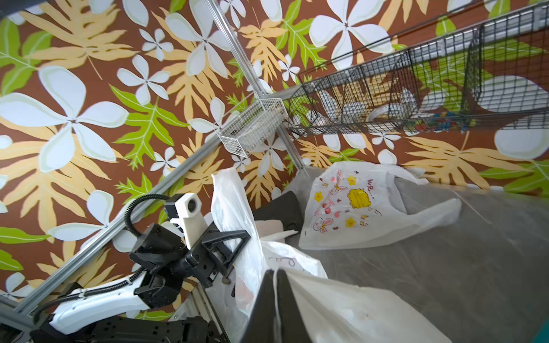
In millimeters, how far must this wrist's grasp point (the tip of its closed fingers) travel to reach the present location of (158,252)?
335

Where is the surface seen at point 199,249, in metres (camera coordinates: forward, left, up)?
(0.311, 0.119, -0.119)

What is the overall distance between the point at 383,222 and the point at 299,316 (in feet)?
2.004

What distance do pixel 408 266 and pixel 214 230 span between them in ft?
1.575

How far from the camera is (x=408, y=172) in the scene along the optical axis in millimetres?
615

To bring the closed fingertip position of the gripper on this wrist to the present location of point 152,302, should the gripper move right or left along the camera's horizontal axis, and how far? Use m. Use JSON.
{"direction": "left", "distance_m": 0.237}

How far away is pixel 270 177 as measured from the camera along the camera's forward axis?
100.7 centimetres

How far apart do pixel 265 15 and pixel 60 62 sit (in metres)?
0.602

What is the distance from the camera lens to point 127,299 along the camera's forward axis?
0.374 meters

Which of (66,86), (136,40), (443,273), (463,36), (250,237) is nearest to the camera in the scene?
(250,237)

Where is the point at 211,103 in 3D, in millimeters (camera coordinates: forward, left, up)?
(786, 253, 256)

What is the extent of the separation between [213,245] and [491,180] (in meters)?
0.709

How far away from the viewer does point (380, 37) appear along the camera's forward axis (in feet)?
1.511

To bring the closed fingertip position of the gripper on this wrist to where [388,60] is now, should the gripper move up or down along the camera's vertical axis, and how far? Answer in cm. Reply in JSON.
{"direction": "up", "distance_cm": 29.6}

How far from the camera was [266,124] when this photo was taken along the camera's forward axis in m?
0.759

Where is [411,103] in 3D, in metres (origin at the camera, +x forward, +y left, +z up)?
(0.512, -0.367, 0.168)

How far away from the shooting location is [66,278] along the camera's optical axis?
0.578 meters

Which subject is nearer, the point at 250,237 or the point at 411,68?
the point at 250,237

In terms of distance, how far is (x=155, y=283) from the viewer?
370 millimetres

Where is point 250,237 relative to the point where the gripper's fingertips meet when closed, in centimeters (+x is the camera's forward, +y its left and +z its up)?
(20.6, 3.7, -4.6)

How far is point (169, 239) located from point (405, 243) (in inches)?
22.77

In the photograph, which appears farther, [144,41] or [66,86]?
[144,41]

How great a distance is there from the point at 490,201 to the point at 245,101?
863 millimetres

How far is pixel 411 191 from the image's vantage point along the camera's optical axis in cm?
61.7

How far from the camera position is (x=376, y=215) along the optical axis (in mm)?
605

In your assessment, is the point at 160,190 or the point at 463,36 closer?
the point at 463,36

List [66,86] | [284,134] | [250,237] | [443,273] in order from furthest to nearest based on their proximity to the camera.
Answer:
[284,134] > [66,86] > [443,273] > [250,237]
